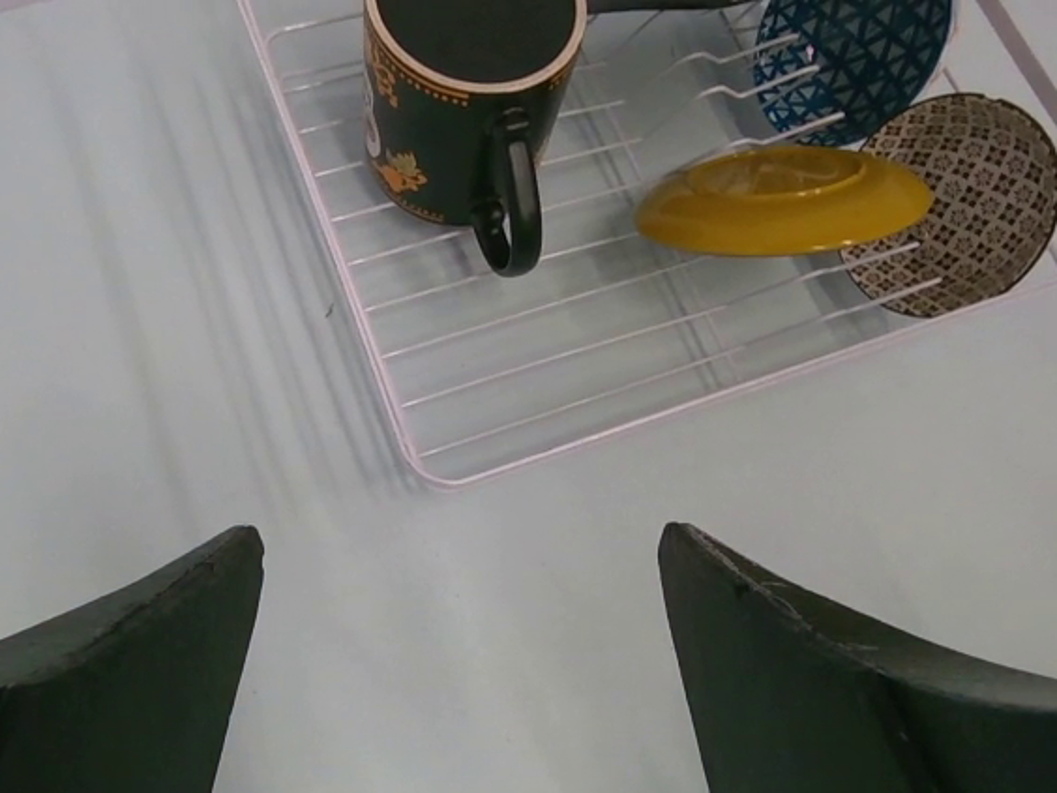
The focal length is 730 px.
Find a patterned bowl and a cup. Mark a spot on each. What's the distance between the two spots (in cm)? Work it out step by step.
Patterned bowl: pixel (979, 150), depth ≈ 37.9 cm
Cup: pixel (467, 75), depth ≈ 32.2 cm
Difference across the image ≈ 26.7 cm
Depth difference = 37.9 − 32.2 = 5.7 cm
Total distance = √(difference across the image² + depth difference²) = √(26.7² + 5.7²) = 27.3 cm
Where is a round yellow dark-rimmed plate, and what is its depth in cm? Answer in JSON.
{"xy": [774, 201], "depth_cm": 36.3}
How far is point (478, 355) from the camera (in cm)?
42.8
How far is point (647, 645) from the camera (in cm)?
39.7
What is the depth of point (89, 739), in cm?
8.5
